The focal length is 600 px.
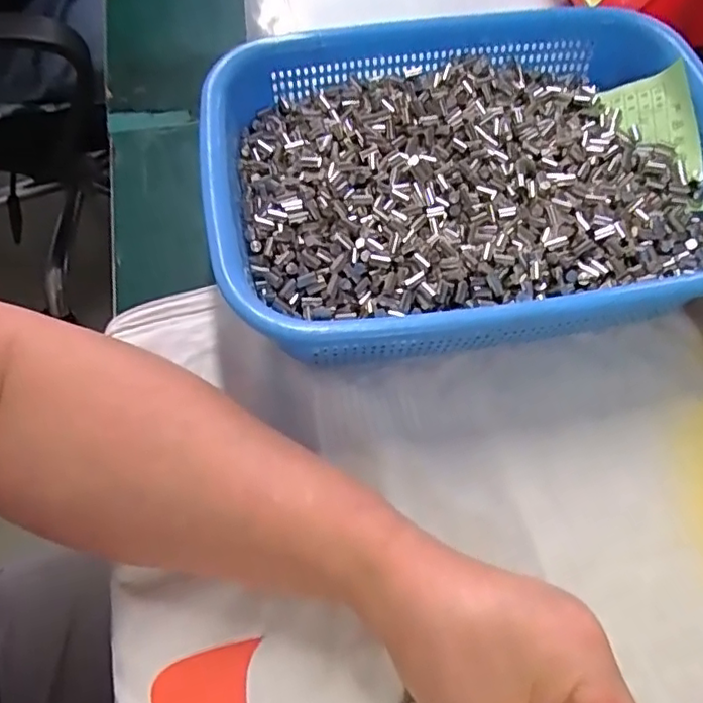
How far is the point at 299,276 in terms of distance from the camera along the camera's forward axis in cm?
30.5

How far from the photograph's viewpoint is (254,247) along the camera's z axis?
31.6 centimetres

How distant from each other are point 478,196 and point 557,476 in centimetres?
15.4

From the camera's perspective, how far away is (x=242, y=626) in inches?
10.69

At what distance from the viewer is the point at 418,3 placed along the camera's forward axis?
0.462 metres

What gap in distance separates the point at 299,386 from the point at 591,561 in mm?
166

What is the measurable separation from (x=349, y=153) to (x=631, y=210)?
15.7cm

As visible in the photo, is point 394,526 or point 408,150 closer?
point 394,526

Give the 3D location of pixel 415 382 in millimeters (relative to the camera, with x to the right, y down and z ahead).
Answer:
(34, 17, 323)

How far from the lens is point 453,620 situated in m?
0.218

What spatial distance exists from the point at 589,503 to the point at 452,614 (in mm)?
114

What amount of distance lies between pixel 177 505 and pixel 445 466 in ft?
0.434

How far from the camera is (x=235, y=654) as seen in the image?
0.267 meters

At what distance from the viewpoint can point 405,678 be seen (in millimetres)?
223

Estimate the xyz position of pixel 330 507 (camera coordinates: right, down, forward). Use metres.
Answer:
(-0.008, 0.061, 0.239)

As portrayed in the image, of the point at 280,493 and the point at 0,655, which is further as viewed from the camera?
the point at 0,655

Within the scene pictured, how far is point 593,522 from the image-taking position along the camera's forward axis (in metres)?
0.293

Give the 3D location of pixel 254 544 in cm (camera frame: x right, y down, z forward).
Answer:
(-3.8, 7.6, 23.9)

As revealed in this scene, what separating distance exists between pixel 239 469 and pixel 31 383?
91mm

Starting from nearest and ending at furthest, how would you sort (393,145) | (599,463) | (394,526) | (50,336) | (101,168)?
(394,526) → (50,336) → (599,463) → (393,145) → (101,168)

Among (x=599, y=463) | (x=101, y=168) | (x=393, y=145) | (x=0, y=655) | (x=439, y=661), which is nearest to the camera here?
(x=439, y=661)

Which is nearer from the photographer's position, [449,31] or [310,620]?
[310,620]

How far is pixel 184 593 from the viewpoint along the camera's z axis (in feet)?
0.911
